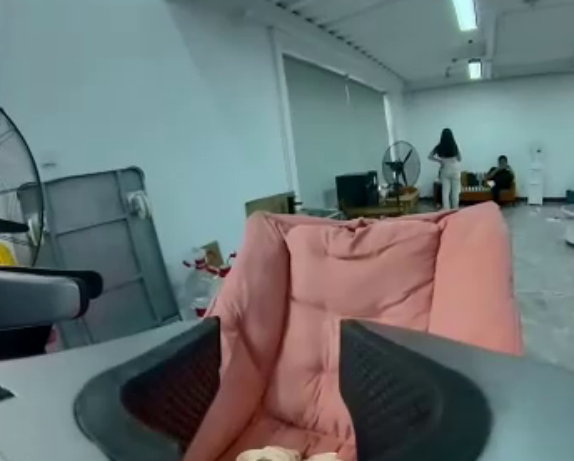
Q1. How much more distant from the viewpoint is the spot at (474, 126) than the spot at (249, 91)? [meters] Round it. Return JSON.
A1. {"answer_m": 1.9}

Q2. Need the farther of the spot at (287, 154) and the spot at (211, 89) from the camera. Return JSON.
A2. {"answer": "spot at (287, 154)"}

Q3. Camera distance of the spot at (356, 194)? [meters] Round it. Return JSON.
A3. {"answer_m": 3.1}

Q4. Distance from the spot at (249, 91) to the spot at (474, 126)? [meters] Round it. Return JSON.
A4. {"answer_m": 4.4}

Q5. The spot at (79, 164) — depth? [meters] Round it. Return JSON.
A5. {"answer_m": 1.2}

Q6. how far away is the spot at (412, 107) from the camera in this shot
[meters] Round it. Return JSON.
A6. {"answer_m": 4.5}

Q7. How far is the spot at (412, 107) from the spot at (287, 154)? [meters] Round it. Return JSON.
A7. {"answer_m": 3.7}

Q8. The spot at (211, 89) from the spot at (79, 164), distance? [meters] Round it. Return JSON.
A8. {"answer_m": 1.1}

